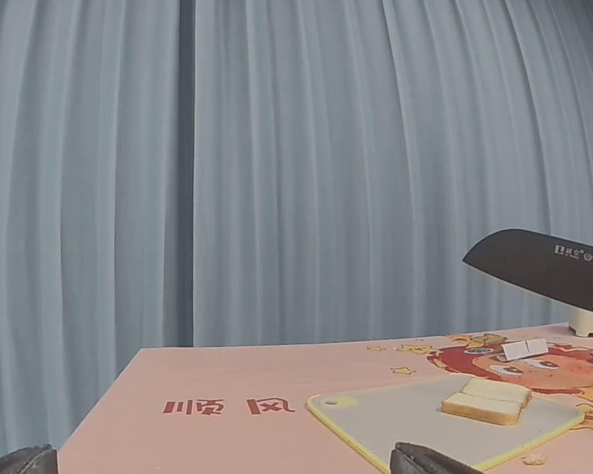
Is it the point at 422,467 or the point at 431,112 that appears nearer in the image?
the point at 422,467

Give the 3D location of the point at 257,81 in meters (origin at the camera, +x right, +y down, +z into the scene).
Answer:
(-0.123, -0.569, 1.264)

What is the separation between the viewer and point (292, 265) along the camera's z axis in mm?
1264

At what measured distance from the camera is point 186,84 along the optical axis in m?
1.206

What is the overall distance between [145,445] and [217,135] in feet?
3.605

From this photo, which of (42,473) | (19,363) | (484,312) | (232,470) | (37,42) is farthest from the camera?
(484,312)

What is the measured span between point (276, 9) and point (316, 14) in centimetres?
16.4

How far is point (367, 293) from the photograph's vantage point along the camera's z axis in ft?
4.260

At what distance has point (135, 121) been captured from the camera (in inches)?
44.58

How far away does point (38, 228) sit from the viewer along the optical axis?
1.040 meters

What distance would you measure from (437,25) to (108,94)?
1.433 m

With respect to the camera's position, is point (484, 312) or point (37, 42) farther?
point (484, 312)

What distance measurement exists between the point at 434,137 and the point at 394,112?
18.9 centimetres

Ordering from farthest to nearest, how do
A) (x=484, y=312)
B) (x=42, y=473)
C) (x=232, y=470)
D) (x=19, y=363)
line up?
(x=484, y=312) > (x=19, y=363) > (x=232, y=470) > (x=42, y=473)

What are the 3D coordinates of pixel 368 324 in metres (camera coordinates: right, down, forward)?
(0.265, 0.308, 1.287)

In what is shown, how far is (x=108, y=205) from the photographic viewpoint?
1.073 metres

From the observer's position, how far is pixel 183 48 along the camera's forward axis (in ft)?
4.014

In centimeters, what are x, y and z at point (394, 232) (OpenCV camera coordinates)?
(36.4, -1.8, 135.0)

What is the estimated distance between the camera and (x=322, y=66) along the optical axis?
137.0cm

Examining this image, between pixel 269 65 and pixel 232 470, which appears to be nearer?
pixel 232 470

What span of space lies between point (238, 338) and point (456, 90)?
1356 mm

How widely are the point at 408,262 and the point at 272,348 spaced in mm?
824

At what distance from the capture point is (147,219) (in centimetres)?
110.6
